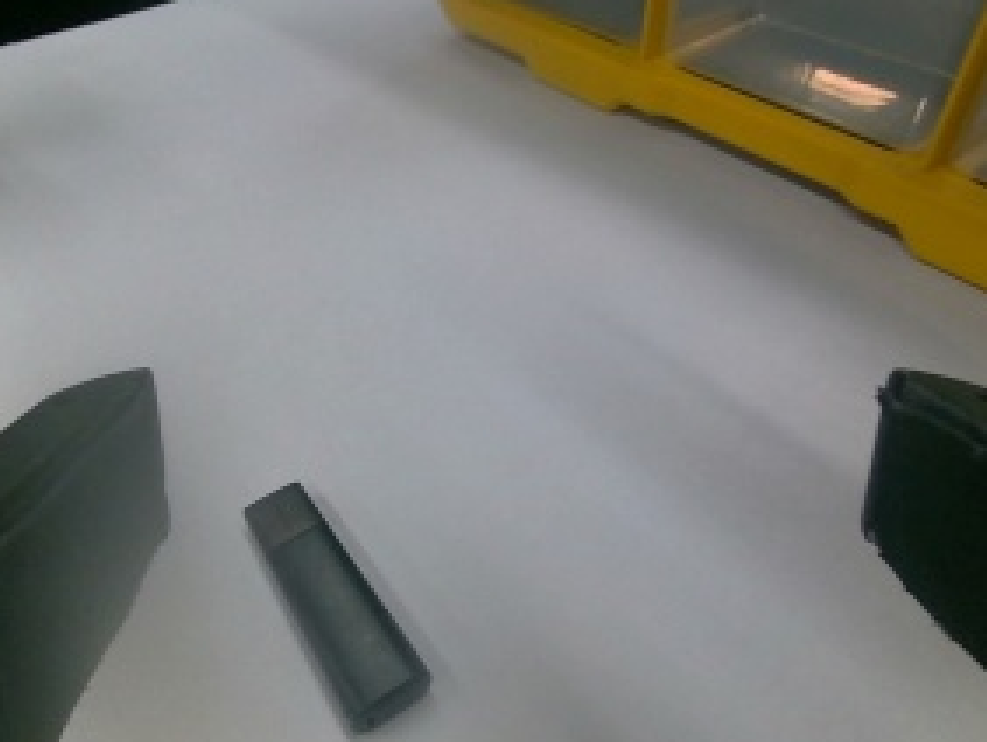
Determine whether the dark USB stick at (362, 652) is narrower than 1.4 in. yes
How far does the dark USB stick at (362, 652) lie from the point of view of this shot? 160 mm
